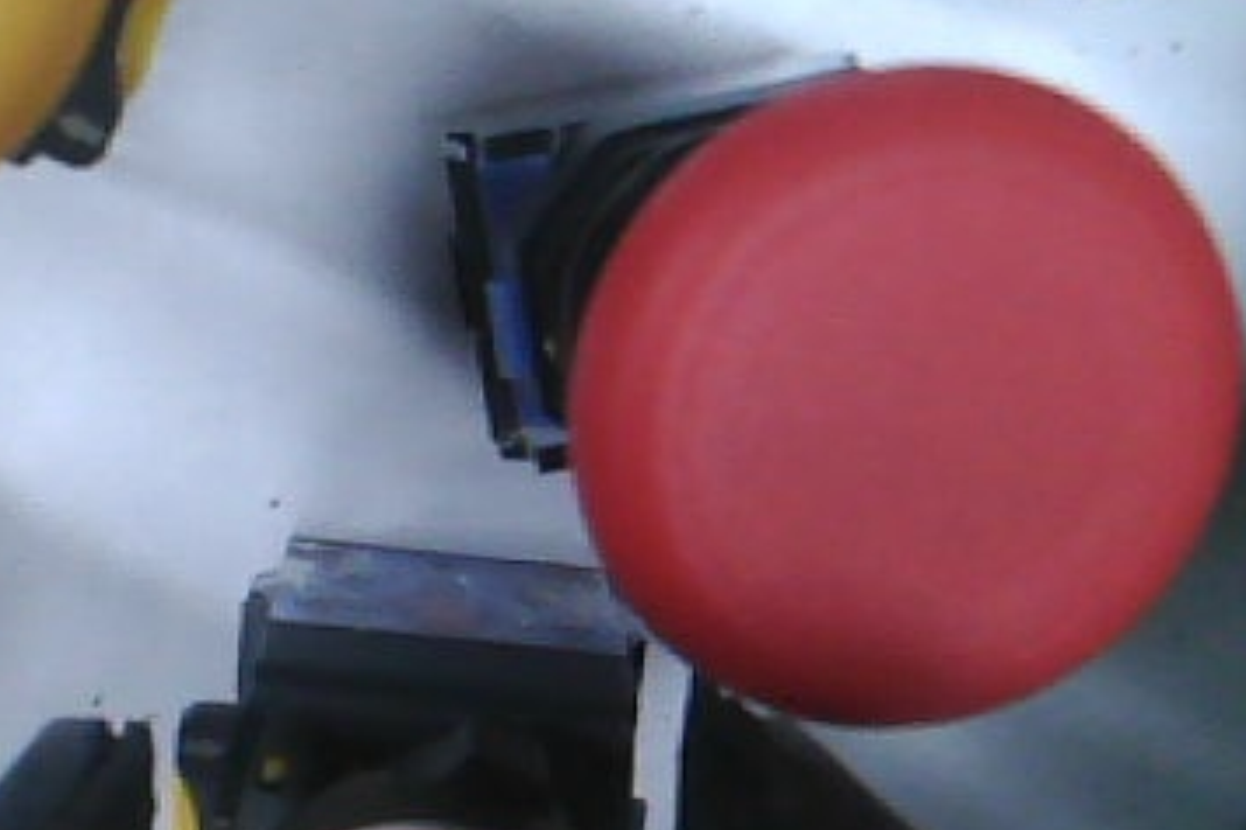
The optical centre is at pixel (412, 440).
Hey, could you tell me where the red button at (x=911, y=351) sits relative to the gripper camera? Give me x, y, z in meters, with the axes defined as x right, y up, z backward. (0.027, 0.005, -0.093)
